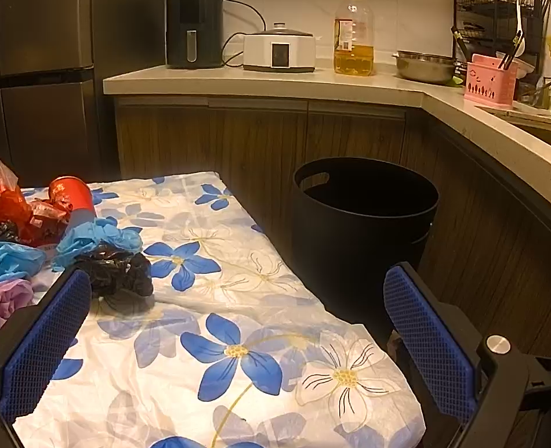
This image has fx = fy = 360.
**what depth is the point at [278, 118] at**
1008 mm.

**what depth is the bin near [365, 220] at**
425 mm.

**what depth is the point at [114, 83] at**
962 mm.

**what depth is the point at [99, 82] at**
944 mm.

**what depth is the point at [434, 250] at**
872 mm.

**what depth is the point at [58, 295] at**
88 mm.

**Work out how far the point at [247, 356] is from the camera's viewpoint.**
324 mm.

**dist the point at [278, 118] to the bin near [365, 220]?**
663 mm.

